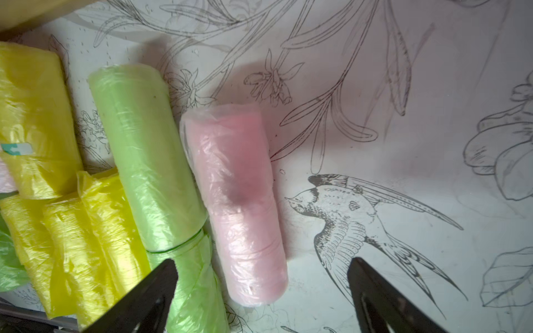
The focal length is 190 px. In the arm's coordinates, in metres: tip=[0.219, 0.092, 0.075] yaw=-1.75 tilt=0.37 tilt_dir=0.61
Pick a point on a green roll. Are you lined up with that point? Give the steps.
Green roll: pixel (128, 88)
Where the gripper would land: (285, 207)
Gap right in the picture ≈ -0.112 m
Gap up in the picture ≈ 0.090 m
Picture right, in the arm's axes = (cos(yaw), sin(yaw)) = (cos(-1.75), sin(-1.75)) = (-0.178, -0.984)
Picture up, in the arm's axes = (-sin(yaw), cos(yaw)) = (0.984, -0.178)
Move = gap right · picture right + gap up · picture up = -0.112 · (-0.178, -0.984) + 0.090 · (0.984, -0.178) = (0.108, 0.094) m
Target = tip + move = (0.219, 0.092) + (0.108, 0.094) = (0.327, 0.186) m
Distance to move = √(0.108² + 0.094²) = 0.143 m
Lined up (within 0.02 m)? 0.143 ≥ 0.02, so no
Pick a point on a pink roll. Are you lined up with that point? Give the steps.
Pink roll: pixel (223, 132)
Where the gripper would land: (285, 207)
Gap right in the picture ≈ -0.035 m
Gap up in the picture ≈ 0.062 m
Picture right, in the arm's axes = (cos(yaw), sin(yaw)) = (cos(-1.75), sin(-1.75)) = (-0.178, -0.984)
Picture up, in the arm's axes = (-sin(yaw), cos(yaw)) = (0.984, -0.178)
Move = gap right · picture right + gap up · picture up = -0.035 · (-0.178, -0.984) + 0.062 · (0.984, -0.178) = (0.067, 0.023) m
Target = tip + move = (0.219, 0.092) + (0.067, 0.023) = (0.286, 0.115) m
Distance to move = √(0.067² + 0.023²) = 0.071 m
Lined up (within 0.02 m)? 0.071 ≥ 0.02, so no
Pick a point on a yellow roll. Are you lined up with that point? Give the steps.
Yellow roll: pixel (39, 155)
Where the gripper would land: (285, 207)
Gap right in the picture ≈ -0.230 m
Gap up in the picture ≈ 0.038 m
Picture right, in the arm's axes = (cos(yaw), sin(yaw)) = (cos(-1.75), sin(-1.75)) = (-0.178, -0.984)
Picture up, in the arm's axes = (-sin(yaw), cos(yaw)) = (0.984, -0.178)
Move = gap right · picture right + gap up · picture up = -0.230 · (-0.178, -0.984) + 0.038 · (0.984, -0.178) = (0.078, 0.220) m
Target = tip + move = (0.219, 0.092) + (0.078, 0.220) = (0.297, 0.312) m
Distance to move = √(0.078² + 0.220²) = 0.233 m
Lined up (within 0.02 m)? 0.233 ≥ 0.02, so no
